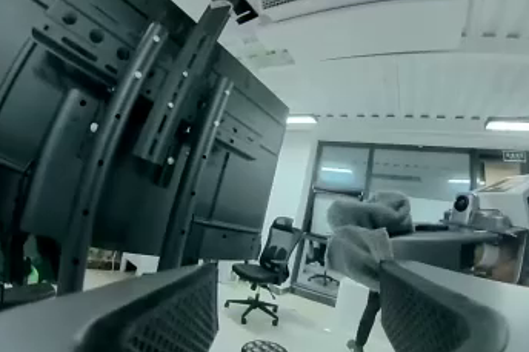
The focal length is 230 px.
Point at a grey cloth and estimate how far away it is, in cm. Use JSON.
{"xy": [374, 220], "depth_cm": 15.1}
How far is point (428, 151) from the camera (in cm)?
364.4
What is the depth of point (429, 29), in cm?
146.8
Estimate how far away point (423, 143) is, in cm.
353.9
